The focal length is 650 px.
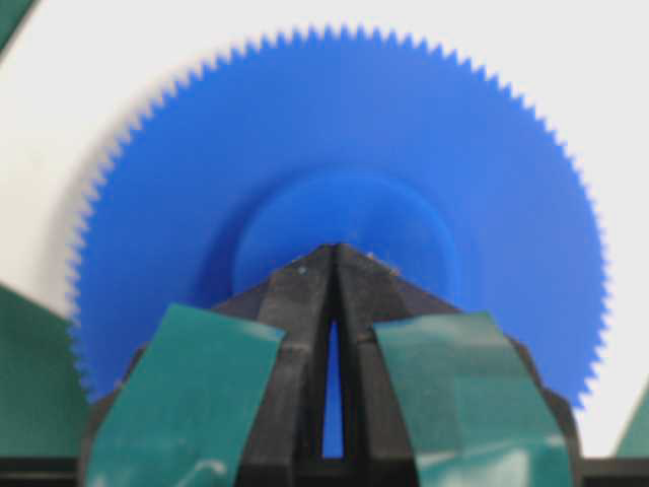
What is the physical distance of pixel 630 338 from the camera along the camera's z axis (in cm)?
18.3

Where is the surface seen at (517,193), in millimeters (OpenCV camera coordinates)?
(51, -11, 160)

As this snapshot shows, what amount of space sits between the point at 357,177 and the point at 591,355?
7.6 cm

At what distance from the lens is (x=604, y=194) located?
0.602ft

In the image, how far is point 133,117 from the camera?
0.180 meters

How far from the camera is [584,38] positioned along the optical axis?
0.602 ft

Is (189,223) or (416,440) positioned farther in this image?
(189,223)

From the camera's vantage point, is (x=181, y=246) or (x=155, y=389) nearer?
(x=155, y=389)

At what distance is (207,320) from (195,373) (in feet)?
0.042

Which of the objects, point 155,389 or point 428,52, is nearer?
point 155,389

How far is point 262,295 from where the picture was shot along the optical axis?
112 millimetres

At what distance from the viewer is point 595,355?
0.534ft

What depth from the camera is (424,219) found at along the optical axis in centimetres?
15.6

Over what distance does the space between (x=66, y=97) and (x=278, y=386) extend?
0.440 ft

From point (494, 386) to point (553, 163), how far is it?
0.101m

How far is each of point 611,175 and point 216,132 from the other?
0.112m

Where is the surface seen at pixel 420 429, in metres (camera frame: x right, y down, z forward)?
(0.011, 0.020, 0.068)

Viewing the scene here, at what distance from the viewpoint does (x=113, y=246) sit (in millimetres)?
159

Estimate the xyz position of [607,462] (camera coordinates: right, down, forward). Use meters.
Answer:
(0.033, 0.025, 0.071)

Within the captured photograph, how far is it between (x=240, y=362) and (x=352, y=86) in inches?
3.89

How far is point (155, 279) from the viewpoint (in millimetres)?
158
